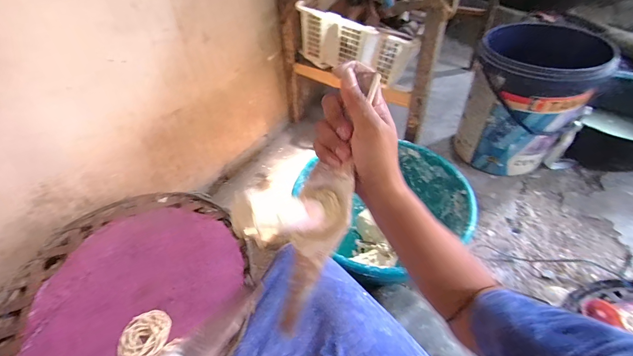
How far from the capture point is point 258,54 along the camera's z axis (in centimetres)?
100.2

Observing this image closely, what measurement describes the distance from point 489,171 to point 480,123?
0.576 ft

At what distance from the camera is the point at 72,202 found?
648 mm

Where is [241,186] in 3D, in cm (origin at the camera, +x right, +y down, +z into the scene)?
(-26.1, 2.8, 103.7)

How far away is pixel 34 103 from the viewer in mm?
535

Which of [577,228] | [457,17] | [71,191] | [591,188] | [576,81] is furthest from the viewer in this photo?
[457,17]

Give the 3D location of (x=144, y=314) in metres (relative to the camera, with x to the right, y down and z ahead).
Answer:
(-0.264, 0.208, 0.452)

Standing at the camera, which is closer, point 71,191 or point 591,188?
point 71,191

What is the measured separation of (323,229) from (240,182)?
79.6cm

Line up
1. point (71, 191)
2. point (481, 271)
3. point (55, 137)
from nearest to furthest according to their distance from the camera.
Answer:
point (481, 271)
point (55, 137)
point (71, 191)

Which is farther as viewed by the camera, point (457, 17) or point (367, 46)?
point (457, 17)

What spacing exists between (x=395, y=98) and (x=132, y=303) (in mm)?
850

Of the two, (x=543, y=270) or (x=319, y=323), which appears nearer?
(x=319, y=323)

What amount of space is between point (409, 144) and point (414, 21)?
1.440 ft

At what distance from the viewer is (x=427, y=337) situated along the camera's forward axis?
0.607 m

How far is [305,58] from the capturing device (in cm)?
99.8

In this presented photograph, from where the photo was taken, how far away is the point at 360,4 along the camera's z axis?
1.038m

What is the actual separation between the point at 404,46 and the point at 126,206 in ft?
2.525

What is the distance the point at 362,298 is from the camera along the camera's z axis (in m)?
0.551

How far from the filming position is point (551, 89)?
0.818 metres

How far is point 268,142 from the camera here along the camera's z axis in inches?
46.32

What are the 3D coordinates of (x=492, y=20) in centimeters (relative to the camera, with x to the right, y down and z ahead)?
(76.8, -68.9, 137.1)

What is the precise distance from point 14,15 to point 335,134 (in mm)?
586
